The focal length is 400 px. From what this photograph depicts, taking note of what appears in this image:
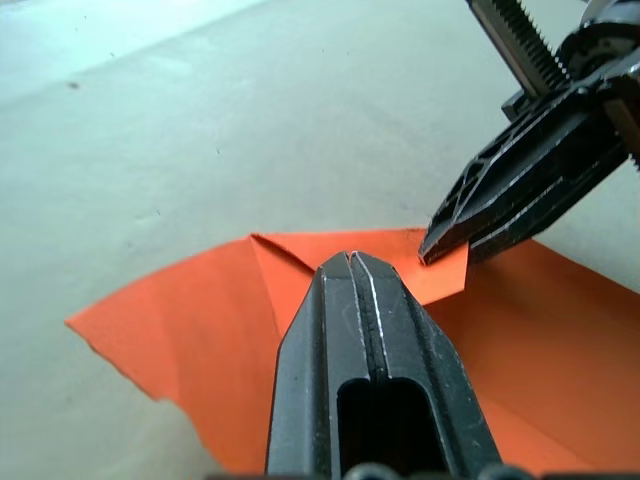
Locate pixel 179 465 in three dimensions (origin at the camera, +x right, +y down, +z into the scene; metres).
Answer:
(-0.030, 0.050, 0.084)

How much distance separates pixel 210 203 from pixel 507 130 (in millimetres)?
106

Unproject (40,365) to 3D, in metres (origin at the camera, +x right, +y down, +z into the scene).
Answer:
(-0.066, 0.030, 0.092)

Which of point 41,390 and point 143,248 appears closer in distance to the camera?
point 41,390

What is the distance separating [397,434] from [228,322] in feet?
0.170

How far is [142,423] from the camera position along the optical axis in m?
0.088

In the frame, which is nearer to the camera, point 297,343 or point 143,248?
point 297,343

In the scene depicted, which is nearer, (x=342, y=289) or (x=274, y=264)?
(x=342, y=289)

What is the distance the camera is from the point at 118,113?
0.505 feet

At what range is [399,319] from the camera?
0.219ft

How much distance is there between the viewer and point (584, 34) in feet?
0.431

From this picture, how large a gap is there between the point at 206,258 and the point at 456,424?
8.8 centimetres

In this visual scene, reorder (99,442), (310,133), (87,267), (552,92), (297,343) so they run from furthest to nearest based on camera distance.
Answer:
(310,133) > (552,92) > (87,267) > (99,442) > (297,343)

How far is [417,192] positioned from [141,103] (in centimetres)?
12.3

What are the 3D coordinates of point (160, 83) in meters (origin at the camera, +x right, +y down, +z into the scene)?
(-0.071, -0.069, 0.174)

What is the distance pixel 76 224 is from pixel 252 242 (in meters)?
0.053

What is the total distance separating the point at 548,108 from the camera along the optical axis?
123mm

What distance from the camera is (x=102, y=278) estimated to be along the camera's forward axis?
109 mm

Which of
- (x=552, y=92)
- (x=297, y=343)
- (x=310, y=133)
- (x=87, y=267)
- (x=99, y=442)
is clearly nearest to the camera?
(x=297, y=343)

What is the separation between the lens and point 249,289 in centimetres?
10.4

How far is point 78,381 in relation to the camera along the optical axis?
0.298ft

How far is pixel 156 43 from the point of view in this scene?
192 millimetres

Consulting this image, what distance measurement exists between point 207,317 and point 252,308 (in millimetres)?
11
